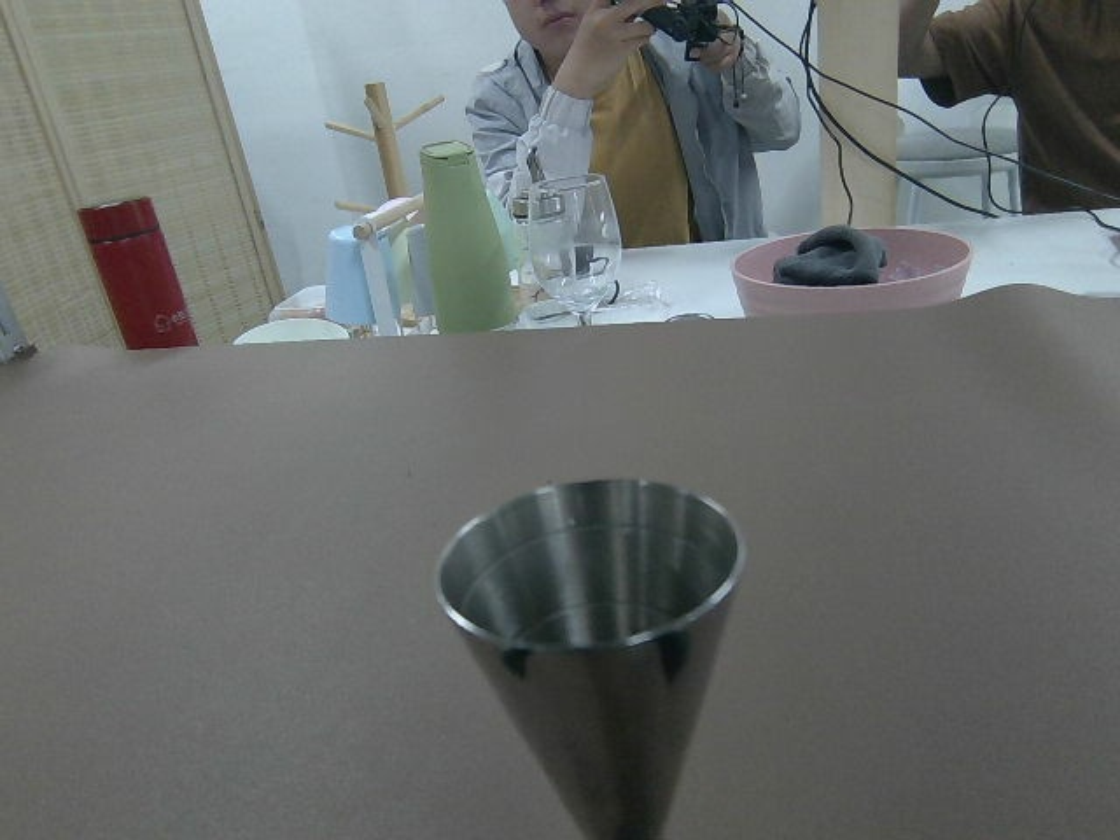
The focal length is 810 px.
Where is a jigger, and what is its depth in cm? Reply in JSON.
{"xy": [585, 594], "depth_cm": 15.0}
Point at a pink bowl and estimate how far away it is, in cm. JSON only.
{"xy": [923, 287], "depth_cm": 61.5}
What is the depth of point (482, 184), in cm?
66.6
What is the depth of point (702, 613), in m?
0.11
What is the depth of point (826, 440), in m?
0.40
